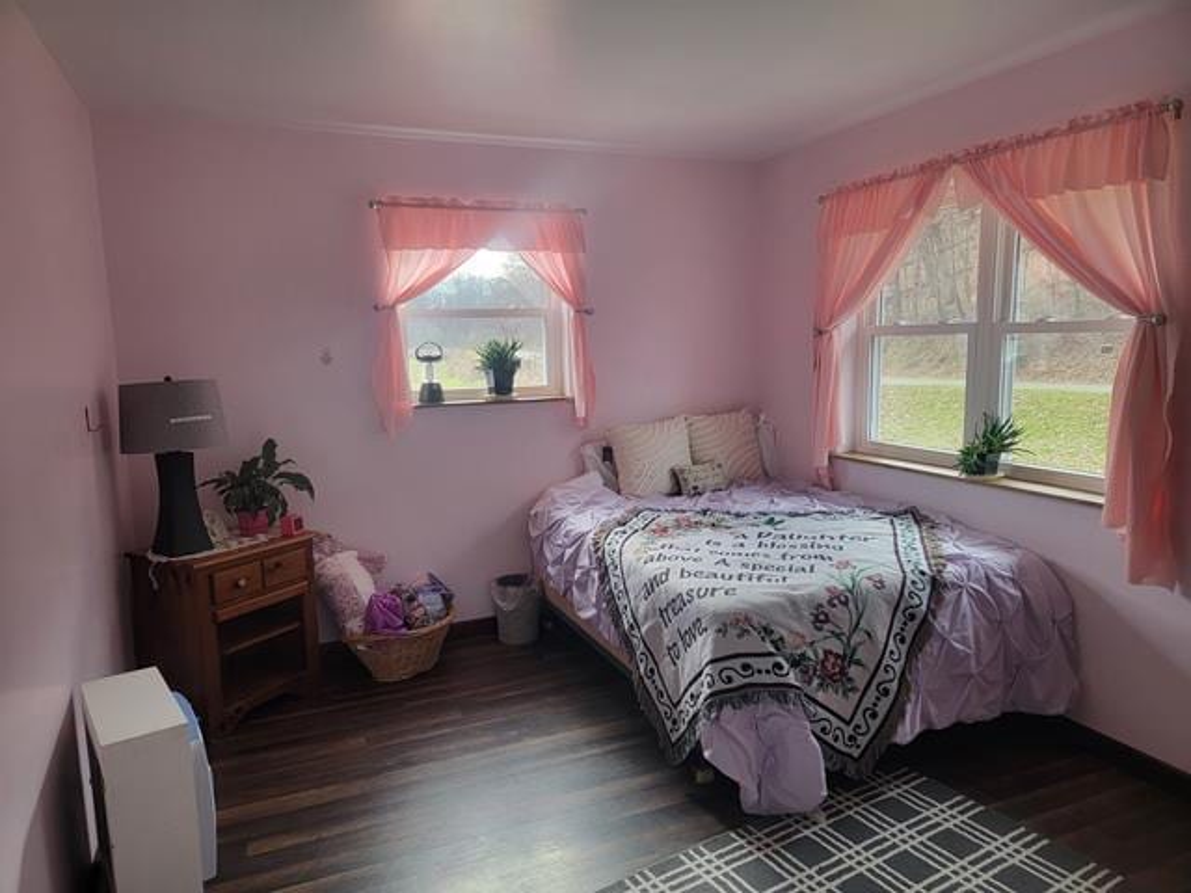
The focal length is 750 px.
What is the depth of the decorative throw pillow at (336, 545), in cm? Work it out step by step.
Edges: (313, 545), (385, 562)
Physical span ≈ 34.2 cm
Apparent span = √((385 - 313)² + (562 - 545)²) = 74 px
Distance from the camera = focal length × physical span / apparent span = 750 × 34.2 / 74 = 346.6 cm
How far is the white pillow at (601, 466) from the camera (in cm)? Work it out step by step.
Edges: (602, 440), (616, 491)
Physical span ≈ 27.0 cm
Apparent span = √((616 - 602)² + (491 - 440)²) = 53 px
Distance from the camera = focal length × physical span / apparent span = 750 × 27.0 / 53 = 382.1 cm
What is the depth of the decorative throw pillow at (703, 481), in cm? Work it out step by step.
Edges: (674, 482), (726, 473)
Physical span ≈ 26.4 cm
Apparent span = √((726 - 674)² + (482 - 473)²) = 53 px
Distance from the camera = focal length × physical span / apparent span = 750 × 26.4 / 53 = 373.6 cm
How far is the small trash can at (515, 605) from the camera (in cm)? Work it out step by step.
Edges: (511, 573), (524, 645)
Physical span ≈ 35.6 cm
Apparent span = √((524 - 511)² + (645 - 573)²) = 73 px
Distance from the camera = focal length × physical span / apparent span = 750 × 35.6 / 73 = 365.8 cm
